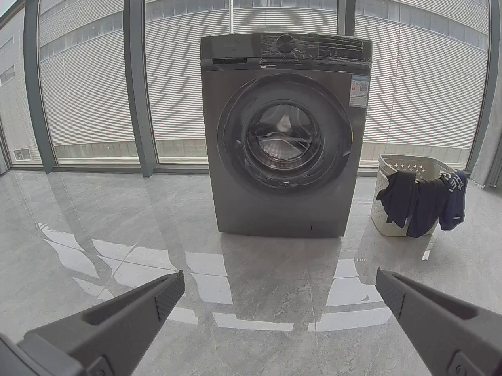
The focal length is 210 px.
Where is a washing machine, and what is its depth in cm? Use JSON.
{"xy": [285, 101], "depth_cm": 67.1}
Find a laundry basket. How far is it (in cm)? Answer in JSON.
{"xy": [427, 169], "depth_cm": 98.4}
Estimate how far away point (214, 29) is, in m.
1.209
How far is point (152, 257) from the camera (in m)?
0.778
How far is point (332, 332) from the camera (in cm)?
52.2
